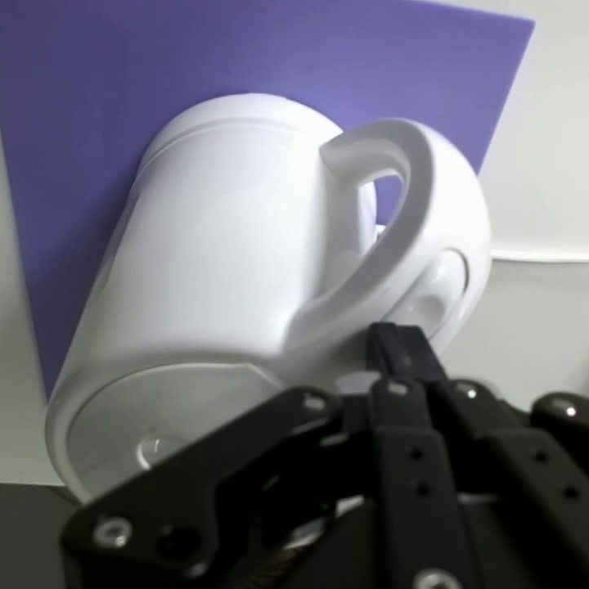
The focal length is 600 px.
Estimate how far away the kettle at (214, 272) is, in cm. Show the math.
Real size ~ 14.5 cm
Opposite edges: (75, 331), (470, 165)
Apparent size = sqrt((470 - 75)**2 + (331 - 165)**2) = 428 px
Depth = focal length * real size / apparent size = 600 * 14.5 / 428 = 20.3 cm
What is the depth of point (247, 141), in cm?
26.7
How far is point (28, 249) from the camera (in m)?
0.371
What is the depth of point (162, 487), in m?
0.095
